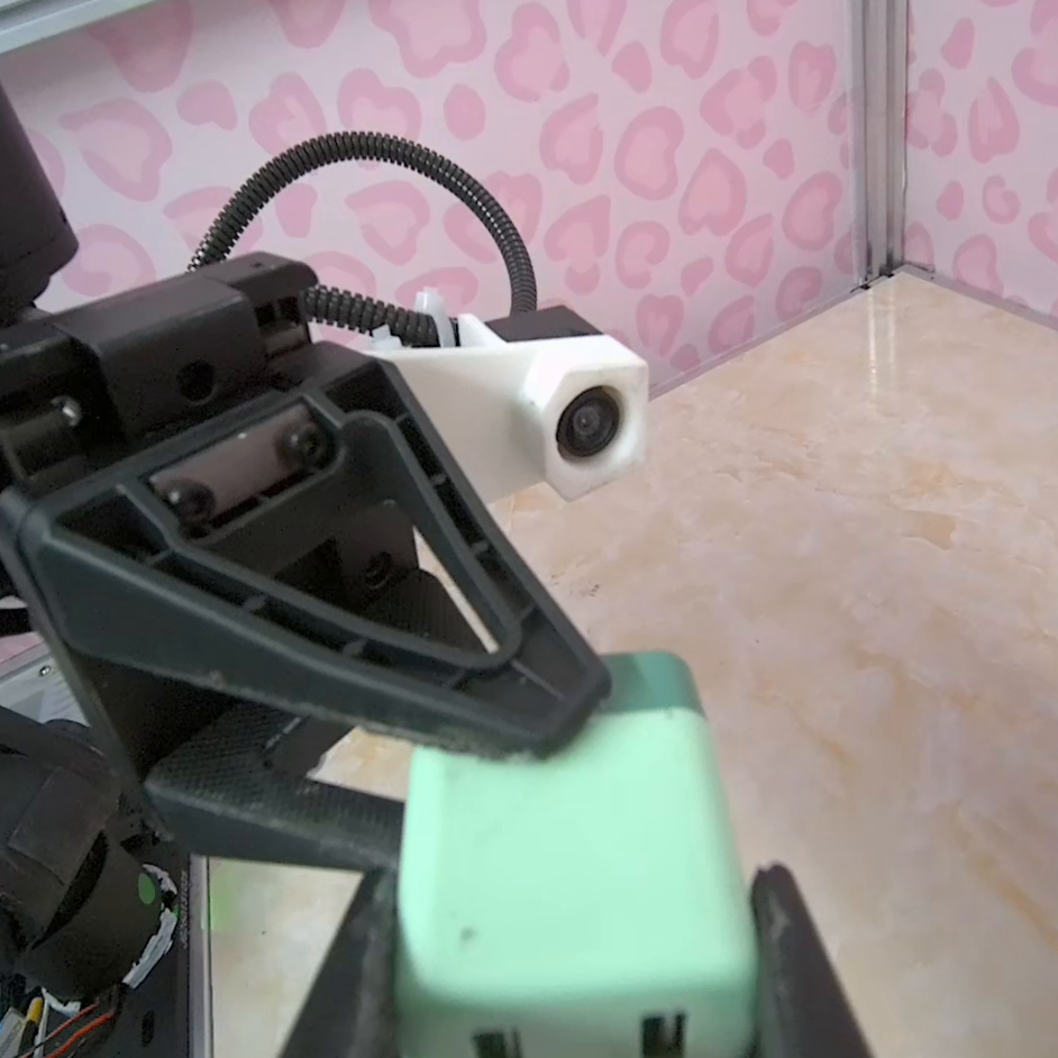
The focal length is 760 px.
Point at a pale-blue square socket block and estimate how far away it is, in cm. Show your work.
Position in the image: (572, 888)
Edges: (398, 898), (739, 861)
Span in pixels = sqrt((739 - 398)^2 + (898 - 861)^2) = 343 px
Physical span: about 3.8 cm
Depth = focal length * physical span / span in pixels = 760 * 3.8 / 343 = 8.4 cm
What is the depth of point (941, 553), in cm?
47.3
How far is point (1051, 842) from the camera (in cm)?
33.7
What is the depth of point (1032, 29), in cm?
57.4
